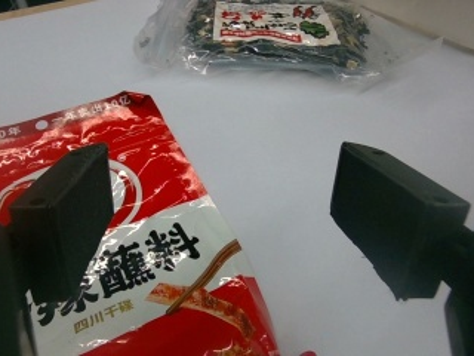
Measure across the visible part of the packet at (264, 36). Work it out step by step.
Physical size ≈ 31.5 cm
Endpoints: (141, 30), (425, 45)
Size in pixels = √((425 - 141)² + (45 - 30)²) = 284 px
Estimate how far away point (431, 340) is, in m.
0.15
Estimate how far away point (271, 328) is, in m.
0.15
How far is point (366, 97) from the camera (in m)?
0.29
